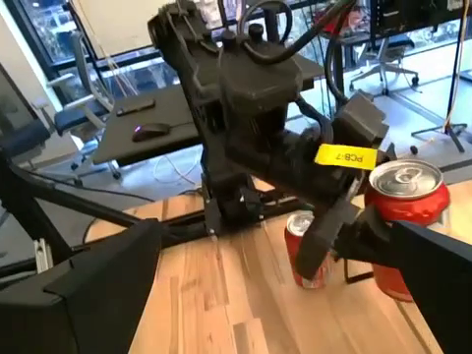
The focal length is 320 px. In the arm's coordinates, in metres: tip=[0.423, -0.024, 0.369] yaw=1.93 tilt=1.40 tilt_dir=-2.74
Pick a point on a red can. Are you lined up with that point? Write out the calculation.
Red can: at (408, 193)
Where the gripper would land if it went straight down: below the image
Offset right in the image ≈ 0.097 m
Offset up in the image ≈ 0.133 m
Image right, in the arm's axes = (cos(yaw), sin(yaw)) = (cos(1.93), sin(1.93)) = (-0.352, 0.936)
Image up, in the arm's axes = (-sin(yaw), cos(yaw)) = (-0.936, -0.352)
Move = offset right × image right + offset up × image up = 0.097 × (-0.352, 0.936) + 0.133 × (-0.936, -0.352) = (-0.159, 0.044) m
Goal = tip + move = (0.423, -0.024) + (-0.159, 0.044) = (0.264, 0.020) m
Distance to move = √((-0.159)² + 0.044²) = 0.165 m
Lined up (within 0.02 m)? 0.165 ≥ 0.02, so no
